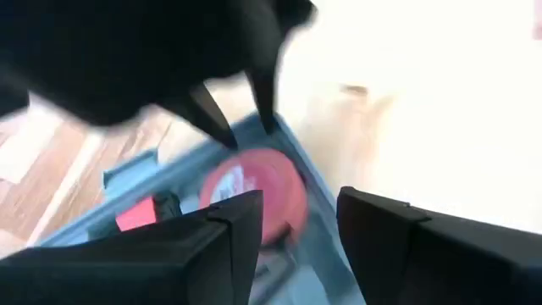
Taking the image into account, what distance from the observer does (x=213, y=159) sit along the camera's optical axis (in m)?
0.186

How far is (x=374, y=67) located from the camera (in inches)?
7.77

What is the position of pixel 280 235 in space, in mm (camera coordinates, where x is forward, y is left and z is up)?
(145, -4, -43)

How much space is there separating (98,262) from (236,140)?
151 millimetres

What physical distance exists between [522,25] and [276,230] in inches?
8.28

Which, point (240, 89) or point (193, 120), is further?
point (240, 89)

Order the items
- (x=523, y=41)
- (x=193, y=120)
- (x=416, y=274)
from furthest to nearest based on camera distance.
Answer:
1. (x=523, y=41)
2. (x=193, y=120)
3. (x=416, y=274)

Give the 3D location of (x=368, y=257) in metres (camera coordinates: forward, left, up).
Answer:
(0.081, -0.029, -0.031)

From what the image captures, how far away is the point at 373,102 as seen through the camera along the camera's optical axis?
18.6 cm

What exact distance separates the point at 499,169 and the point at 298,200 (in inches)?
4.39

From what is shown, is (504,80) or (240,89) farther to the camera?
(240,89)

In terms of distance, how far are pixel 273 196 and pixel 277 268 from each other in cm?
3.8

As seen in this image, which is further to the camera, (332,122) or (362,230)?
(332,122)

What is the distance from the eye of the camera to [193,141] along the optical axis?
8.35 inches

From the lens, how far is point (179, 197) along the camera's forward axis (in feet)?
0.597

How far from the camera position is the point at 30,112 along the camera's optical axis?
0.286m

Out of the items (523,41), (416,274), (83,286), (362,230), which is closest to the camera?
(83,286)

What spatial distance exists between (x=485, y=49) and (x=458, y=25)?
0.027 m

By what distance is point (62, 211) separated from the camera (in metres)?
0.217

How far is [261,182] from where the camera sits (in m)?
0.157

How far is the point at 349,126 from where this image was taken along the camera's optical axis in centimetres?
18.3

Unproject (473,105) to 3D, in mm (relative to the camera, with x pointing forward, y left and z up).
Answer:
(167, -124, 30)
